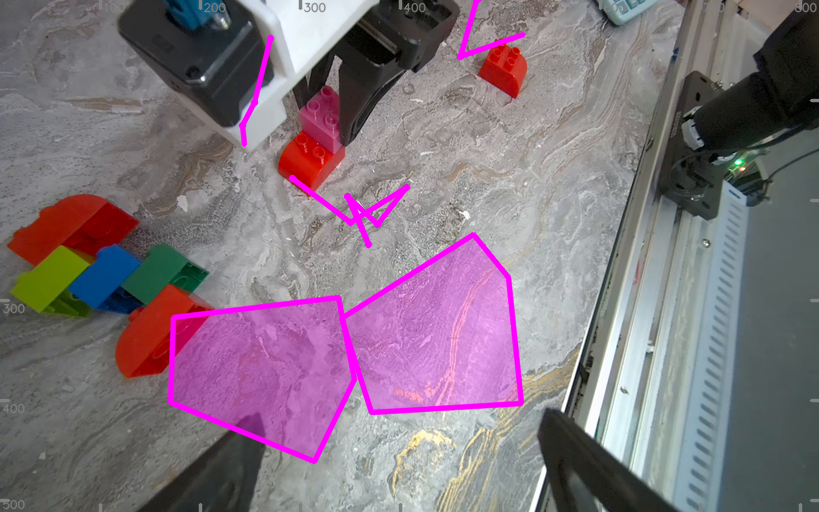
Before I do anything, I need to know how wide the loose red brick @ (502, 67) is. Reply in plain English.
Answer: Measured across, the loose red brick @ (502, 67) comes to 44 mm.
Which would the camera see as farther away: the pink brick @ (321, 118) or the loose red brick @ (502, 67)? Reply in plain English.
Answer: Depth comparison of the pink brick @ (321, 118) and the loose red brick @ (502, 67): the farther is the loose red brick.
